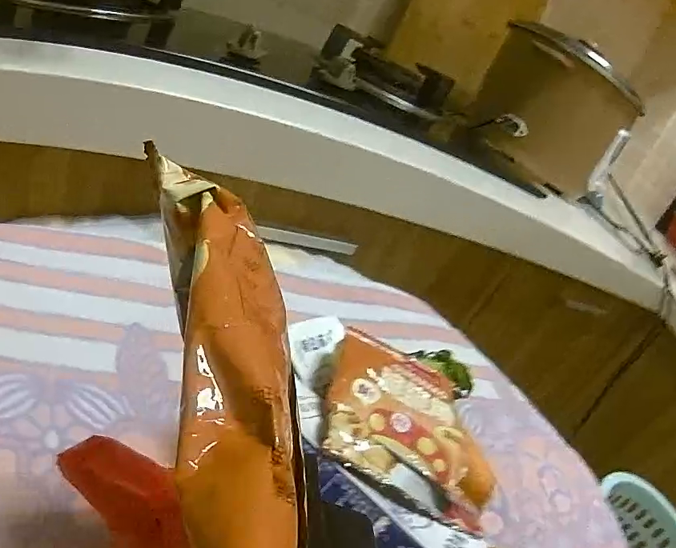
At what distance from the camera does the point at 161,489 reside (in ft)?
0.445

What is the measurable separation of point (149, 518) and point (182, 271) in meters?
0.092

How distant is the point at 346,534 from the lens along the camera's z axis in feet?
0.295

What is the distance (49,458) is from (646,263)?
0.920 meters

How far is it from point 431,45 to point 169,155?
749 millimetres

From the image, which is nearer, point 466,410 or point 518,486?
point 518,486

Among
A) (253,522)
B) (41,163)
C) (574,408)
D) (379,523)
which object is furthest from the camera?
(574,408)

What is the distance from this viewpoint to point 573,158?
0.706m

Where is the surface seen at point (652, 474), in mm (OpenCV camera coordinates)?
(590, 337, 715)

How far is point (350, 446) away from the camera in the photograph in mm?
205

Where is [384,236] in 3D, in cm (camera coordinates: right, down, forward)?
(4.3, -3.5, 45.4)

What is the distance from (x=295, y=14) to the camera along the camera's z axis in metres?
0.821

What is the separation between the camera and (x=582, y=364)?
0.818 metres

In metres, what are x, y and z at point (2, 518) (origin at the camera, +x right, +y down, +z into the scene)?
(-0.134, 0.093, 0.144)

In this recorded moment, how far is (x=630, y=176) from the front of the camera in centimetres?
116.1

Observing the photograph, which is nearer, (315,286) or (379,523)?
(379,523)

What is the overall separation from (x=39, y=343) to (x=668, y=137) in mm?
1436

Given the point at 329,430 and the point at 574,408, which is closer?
the point at 329,430

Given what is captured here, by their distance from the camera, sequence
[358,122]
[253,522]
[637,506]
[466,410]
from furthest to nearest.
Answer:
[637,506] → [358,122] → [466,410] → [253,522]

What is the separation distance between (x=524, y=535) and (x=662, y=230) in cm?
140.1

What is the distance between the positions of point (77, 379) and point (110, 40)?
0.272 metres

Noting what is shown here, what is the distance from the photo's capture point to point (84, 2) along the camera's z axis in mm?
410

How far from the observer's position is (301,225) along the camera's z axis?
41.2cm
